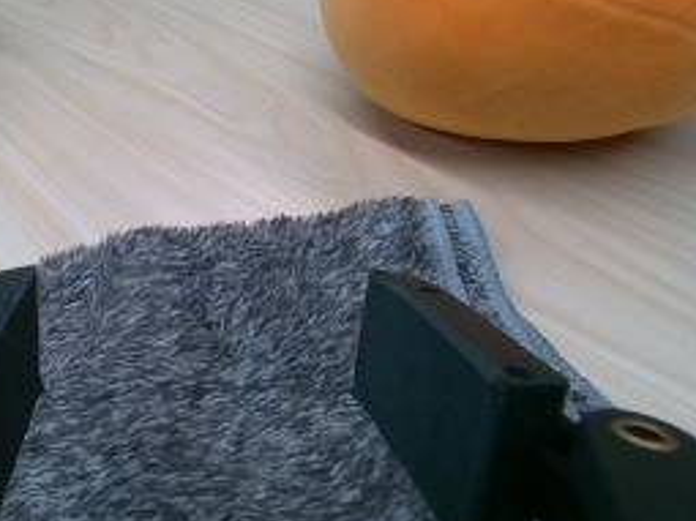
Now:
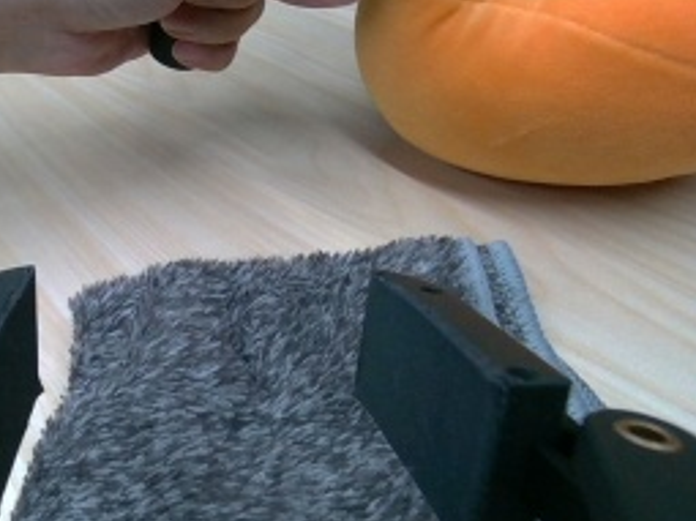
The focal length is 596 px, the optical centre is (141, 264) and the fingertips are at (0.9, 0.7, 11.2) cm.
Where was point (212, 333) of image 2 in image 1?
[173, 300]
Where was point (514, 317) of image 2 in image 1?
[476, 276]
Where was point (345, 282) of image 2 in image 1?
[307, 245]
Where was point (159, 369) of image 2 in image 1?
[117, 339]
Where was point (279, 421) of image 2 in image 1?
[242, 388]
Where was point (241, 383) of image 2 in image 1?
[203, 350]
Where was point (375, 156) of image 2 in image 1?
[338, 118]
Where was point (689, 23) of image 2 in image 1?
out of view
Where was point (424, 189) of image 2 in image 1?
[387, 151]
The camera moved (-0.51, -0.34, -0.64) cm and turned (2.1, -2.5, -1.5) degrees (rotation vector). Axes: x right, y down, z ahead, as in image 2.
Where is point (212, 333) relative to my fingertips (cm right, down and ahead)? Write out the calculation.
Same point in image 1: (173, 300)
Lens distortion: small
Corrected for the turn = (173, 300) rotated by (-2.1, 2.5, 1.5) degrees = (198, 323)
Disparity in x = 198 - 212 = -14 px
Pixels from centre = 198 - 141 = 57 px
Depth = (focal length · move right - pixels from centre · move ahead) / disparity = (596 · (-0.51) - 57 · (-0.64)) / (-14) = (-303.96 - (-36.48)) / (-14) = -267.48 / (-14) = 19.1 cm
Right of the camera = (x - centre x) · depth / focal length = (212 - 141) · 19.1 / 596 = 2.3 cm
Down from the camera = (y - centre y) · depth / focal length = (333 - 264) · 19.1 / 596 = 2.2 cm
From the fingertips = (right, down, depth) - fingertips = (2.3, 2.2, 19.1) - (0.9, 0.7, 11.2) = (1.4, 1.5, 7.9) cm
Between the fingers? no
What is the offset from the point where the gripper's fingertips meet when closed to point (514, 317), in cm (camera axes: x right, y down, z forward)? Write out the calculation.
Same point in image 1: (476, 276)
Lens distortion: small
Corrected for the turn = (476, 276) rotated by (-2.1, 2.5, 1.5) degrees = (511, 308)
Disparity in y = 308 - 317 = -9 px, too small to triangulate
Estimated depth ≈ 17.1 cm
Right of the camera = (x - centre x) · depth / focal length = (514 - 141) · 17.1 / 596 = 10.7 cm
Down from the camera = (y - centre y) · depth / focal length = (317 - 264) · 17.1 / 596 = 1.5 cm
From the fingertips = (right, down, depth) - fingertips = (10.7, 1.5, 17.1) - (0.9, 0.7, 11.2) = (9.8, 0.8, 5.9) cm
Between the fingers? no
